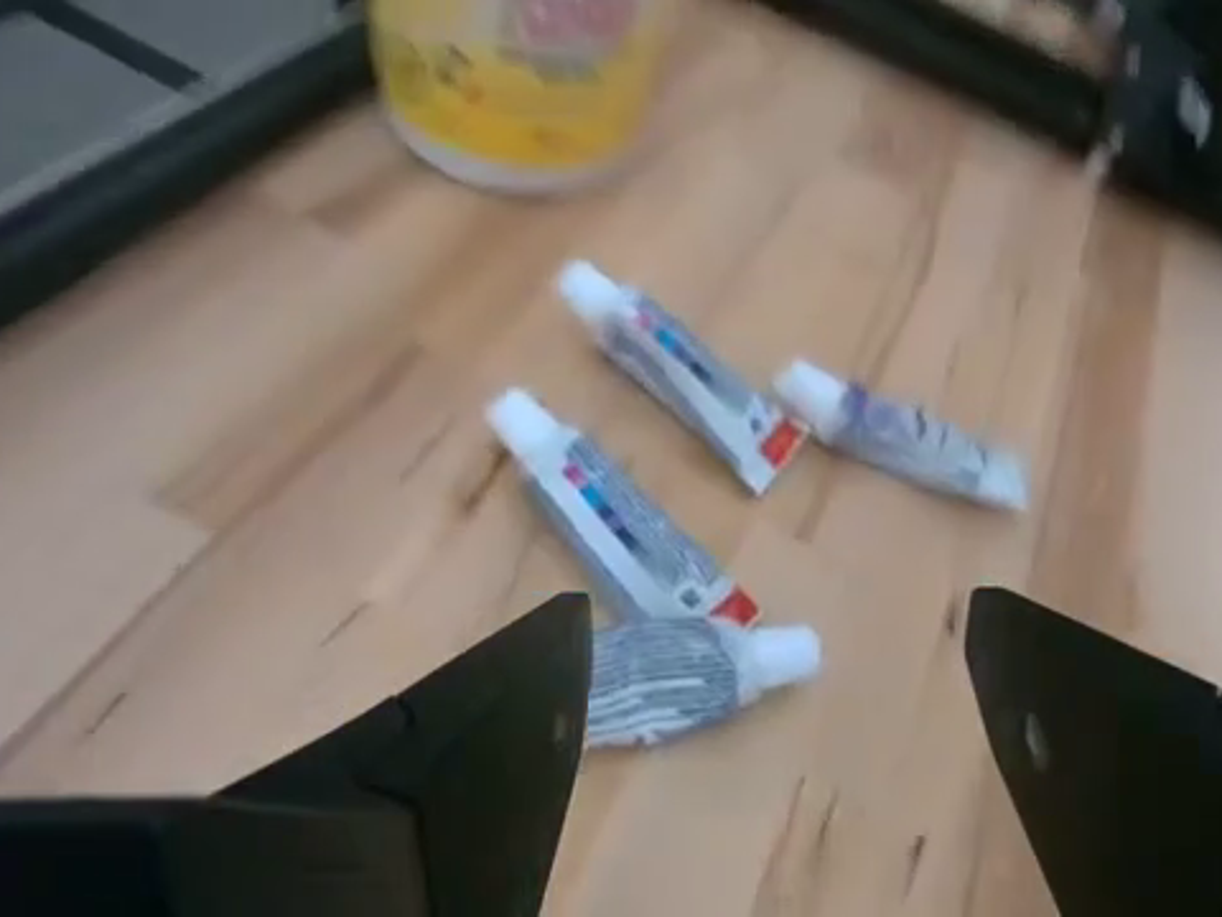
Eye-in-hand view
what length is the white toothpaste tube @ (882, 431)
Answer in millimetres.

100 millimetres.

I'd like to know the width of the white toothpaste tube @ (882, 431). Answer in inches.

1.0 inches.

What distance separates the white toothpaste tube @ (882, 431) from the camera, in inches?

11.6 inches.

